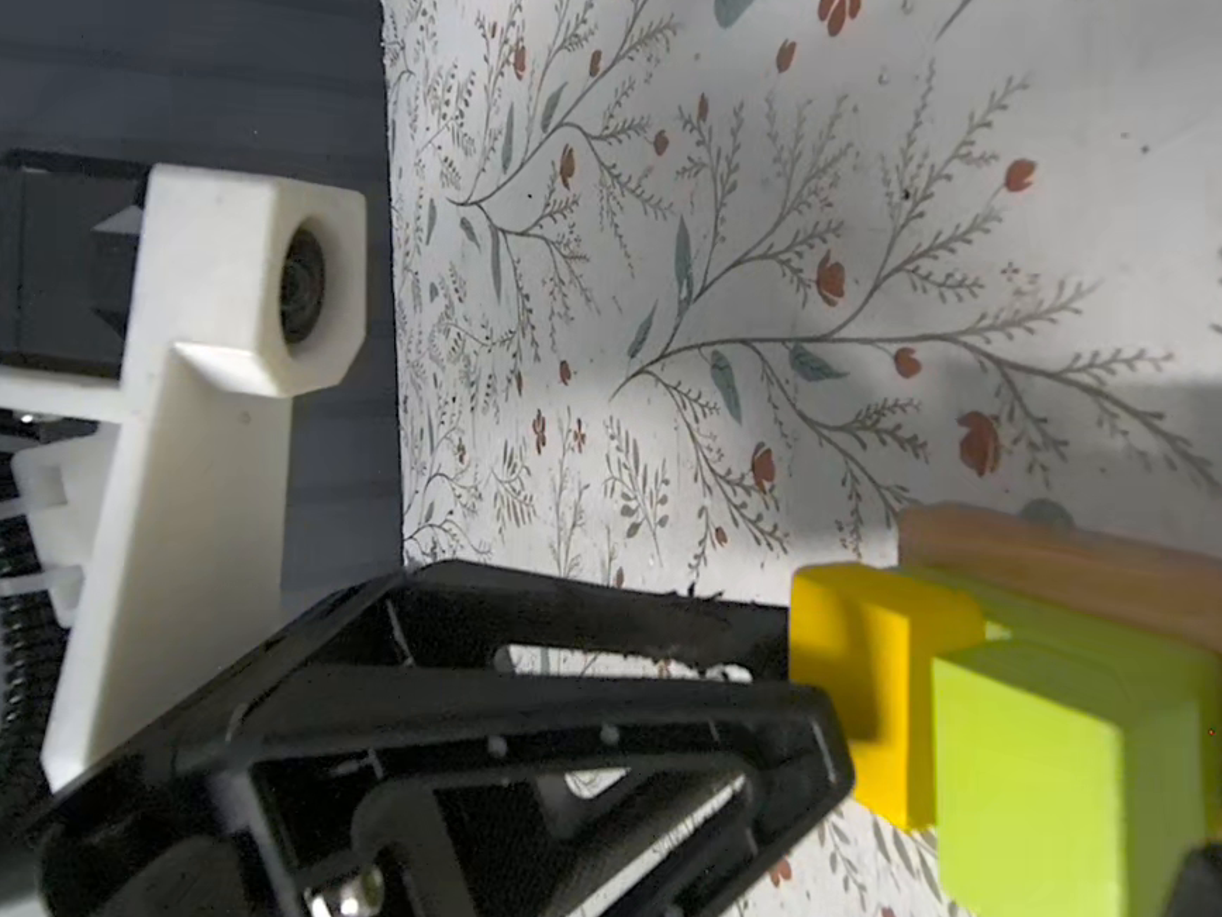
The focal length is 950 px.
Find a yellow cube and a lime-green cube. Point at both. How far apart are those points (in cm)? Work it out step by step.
Yellow cube: pixel (872, 624), depth ≈ 14.1 cm
Lime-green cube: pixel (1079, 800), depth ≈ 10.8 cm
Difference in the image plane ≈ 2.0 cm
Depth difference = 14.1 − 10.8 = 3.3 cm
Straight-line distance = √(difference in the image plane² + depth difference²) = √(2.0² + 3.3²) = 3.9 cm
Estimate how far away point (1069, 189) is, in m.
0.16
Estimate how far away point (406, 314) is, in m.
0.62
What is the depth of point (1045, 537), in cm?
15.6
